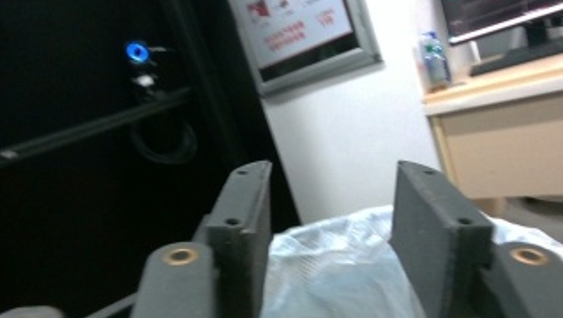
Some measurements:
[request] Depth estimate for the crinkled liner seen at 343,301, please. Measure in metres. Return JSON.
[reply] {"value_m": 0.27}
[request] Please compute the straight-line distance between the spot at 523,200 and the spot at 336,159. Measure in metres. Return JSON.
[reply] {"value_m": 0.99}
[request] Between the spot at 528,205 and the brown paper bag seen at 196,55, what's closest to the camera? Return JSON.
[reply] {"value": null}
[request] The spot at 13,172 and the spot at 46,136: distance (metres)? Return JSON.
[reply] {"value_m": 0.13}
